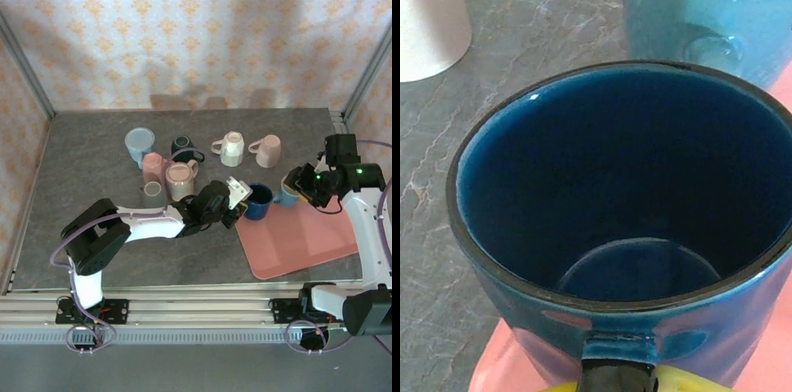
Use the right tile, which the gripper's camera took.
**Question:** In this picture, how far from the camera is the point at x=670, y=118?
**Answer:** 14.5 centimeters.

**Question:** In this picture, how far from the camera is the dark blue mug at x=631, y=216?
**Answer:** 17.2 centimeters.

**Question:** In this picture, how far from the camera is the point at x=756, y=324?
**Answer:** 10.7 centimeters.

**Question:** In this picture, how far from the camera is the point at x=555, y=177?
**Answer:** 15.4 centimeters.

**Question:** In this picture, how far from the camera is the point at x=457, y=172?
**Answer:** 11.3 centimeters.

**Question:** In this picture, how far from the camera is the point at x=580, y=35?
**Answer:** 30.7 centimeters.

